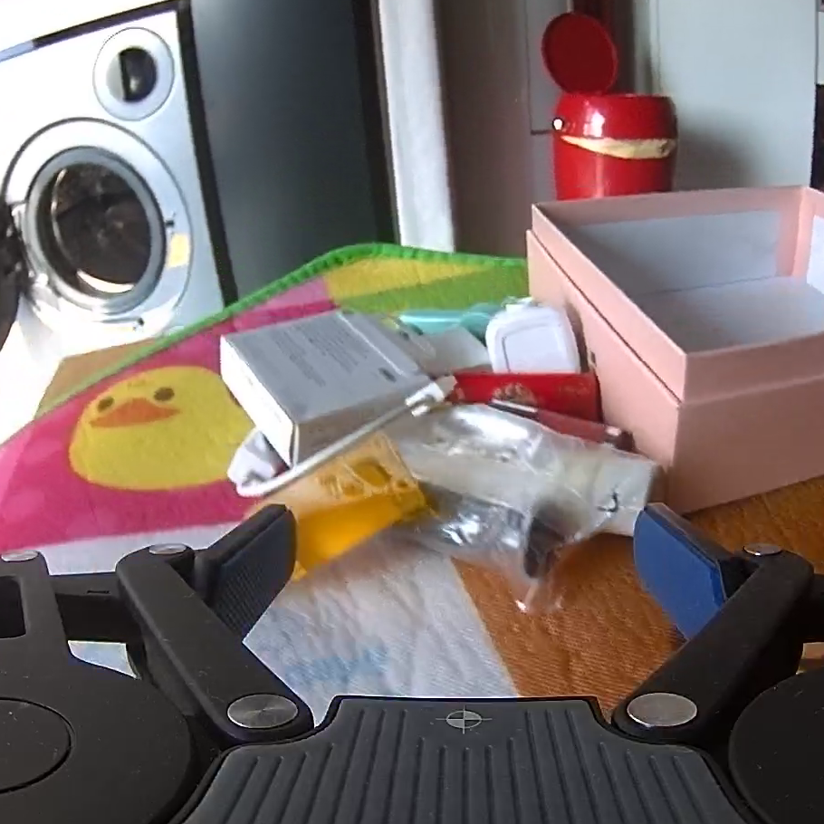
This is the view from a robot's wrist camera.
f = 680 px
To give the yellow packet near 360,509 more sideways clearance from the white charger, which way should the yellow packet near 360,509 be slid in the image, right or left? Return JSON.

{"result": "left"}

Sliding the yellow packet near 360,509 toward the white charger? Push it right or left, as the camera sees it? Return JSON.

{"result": "right"}

